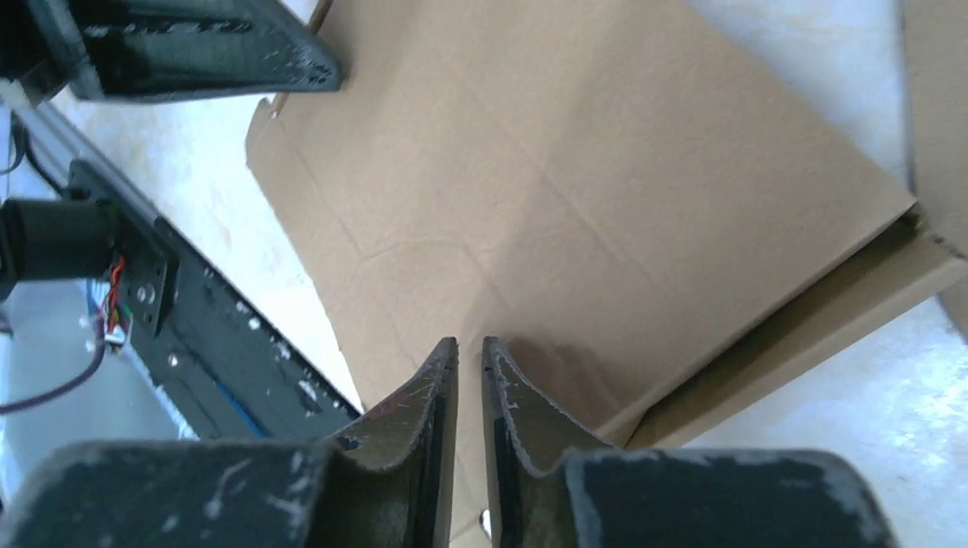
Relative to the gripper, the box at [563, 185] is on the right.
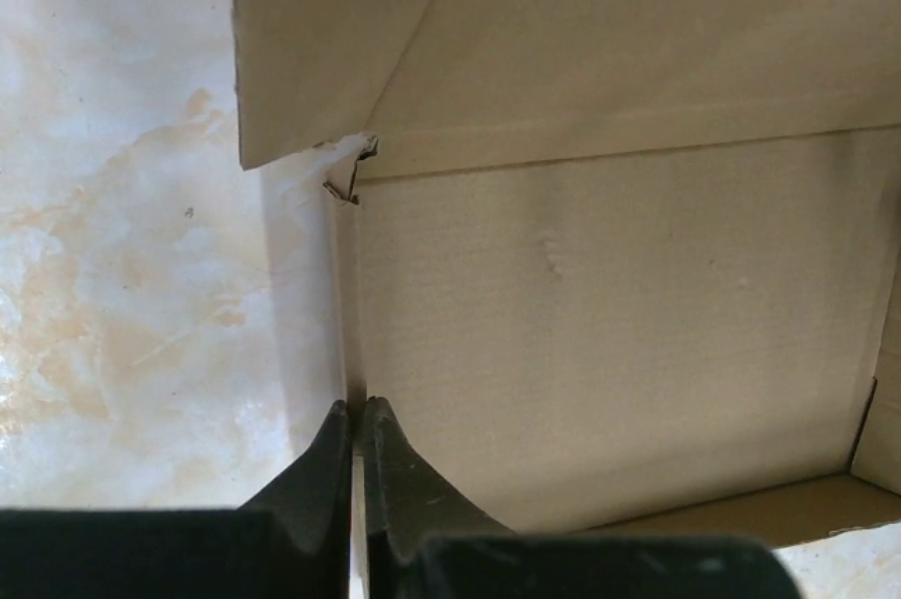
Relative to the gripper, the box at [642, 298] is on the right.
